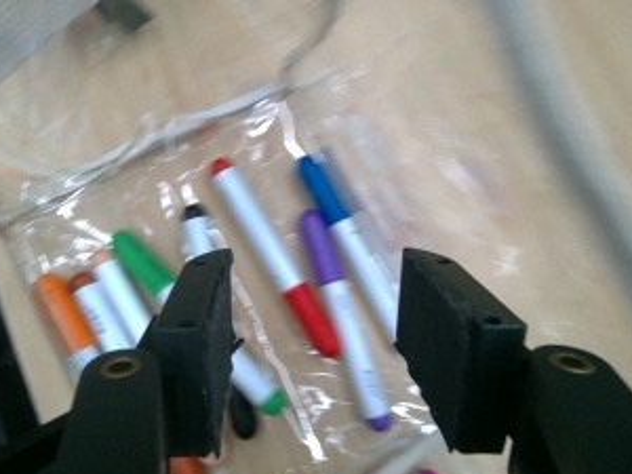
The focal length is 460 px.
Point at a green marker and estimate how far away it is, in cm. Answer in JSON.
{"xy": [142, 266], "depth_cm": 25.6}
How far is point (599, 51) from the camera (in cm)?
34.5
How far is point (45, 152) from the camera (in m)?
0.274
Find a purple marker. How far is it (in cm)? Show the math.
Location: (371, 403)
Opposite edges: (310, 212), (381, 430)
Apparent size = sqrt((381 - 310)**2 + (430 - 212)**2) = 229 px
Actual size ~ 13.2 cm
Depth = focal length * actual size / apparent size = 460 * 13.2 / 229 = 26.5 cm
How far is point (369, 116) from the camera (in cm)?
30.9
